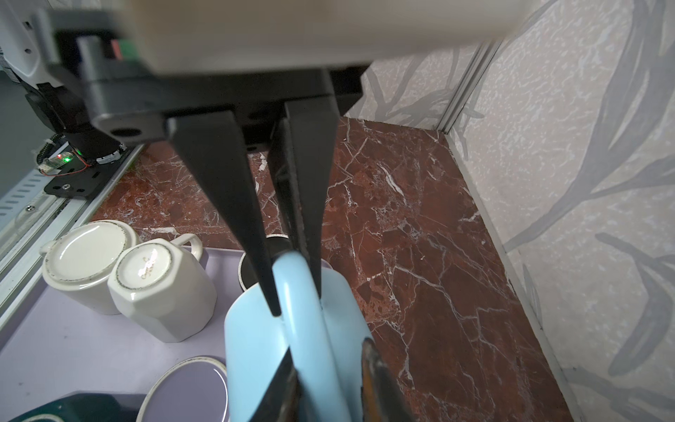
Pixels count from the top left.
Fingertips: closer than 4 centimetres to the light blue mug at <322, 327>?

Yes

